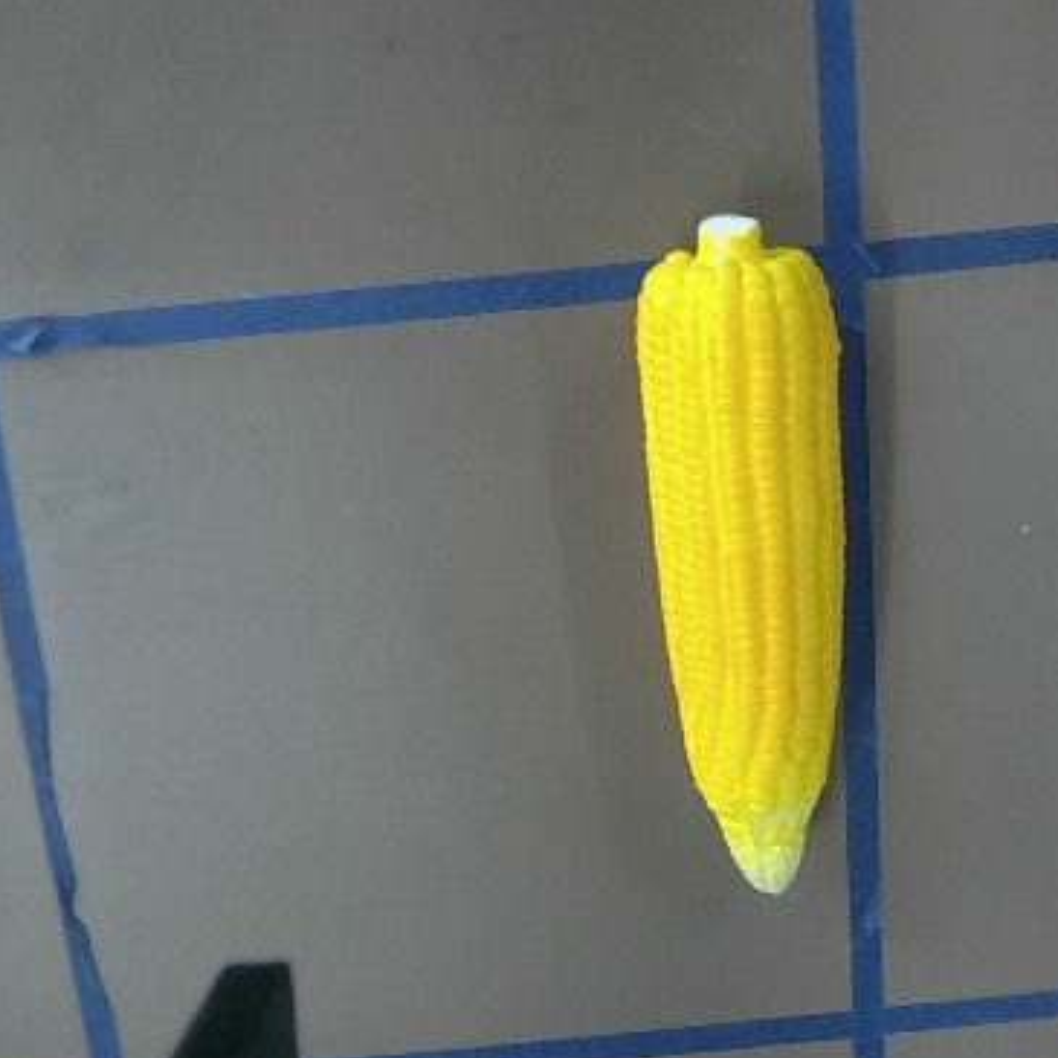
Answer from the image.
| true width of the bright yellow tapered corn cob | 1.9 in. |
